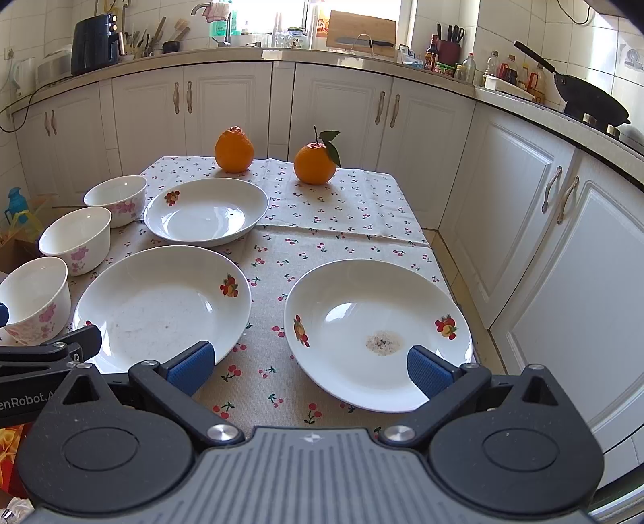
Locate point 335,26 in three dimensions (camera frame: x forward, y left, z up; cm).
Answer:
(113.6, -11.8, 127.9)

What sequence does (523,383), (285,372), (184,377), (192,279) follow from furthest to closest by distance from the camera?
(192,279), (285,372), (184,377), (523,383)

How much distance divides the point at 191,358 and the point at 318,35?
1.667 meters

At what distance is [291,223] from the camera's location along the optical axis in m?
0.447

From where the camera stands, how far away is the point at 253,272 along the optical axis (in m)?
0.351

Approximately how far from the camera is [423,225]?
140.7cm

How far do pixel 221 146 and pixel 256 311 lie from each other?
15.57 inches

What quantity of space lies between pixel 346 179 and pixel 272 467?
2.039 feet

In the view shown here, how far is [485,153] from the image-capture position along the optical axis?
0.956 m

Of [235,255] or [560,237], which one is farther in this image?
[560,237]

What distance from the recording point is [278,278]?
1.147 feet

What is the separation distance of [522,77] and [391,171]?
3.010ft

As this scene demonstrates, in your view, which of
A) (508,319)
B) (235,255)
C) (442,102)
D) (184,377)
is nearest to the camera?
(184,377)

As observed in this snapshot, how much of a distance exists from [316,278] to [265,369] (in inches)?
4.28

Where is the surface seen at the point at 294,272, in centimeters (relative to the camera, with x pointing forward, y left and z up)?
(36.2, 2.2, 0.6)

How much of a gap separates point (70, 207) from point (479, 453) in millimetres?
1989

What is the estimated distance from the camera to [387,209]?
20.75 inches

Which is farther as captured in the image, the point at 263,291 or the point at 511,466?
the point at 263,291

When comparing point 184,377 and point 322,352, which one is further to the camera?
point 322,352

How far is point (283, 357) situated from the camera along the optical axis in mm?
266

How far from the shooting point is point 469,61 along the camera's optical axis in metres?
1.010

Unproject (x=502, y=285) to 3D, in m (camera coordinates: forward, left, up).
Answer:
(0.853, -0.632, -0.027)

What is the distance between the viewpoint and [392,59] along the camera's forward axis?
1202 millimetres
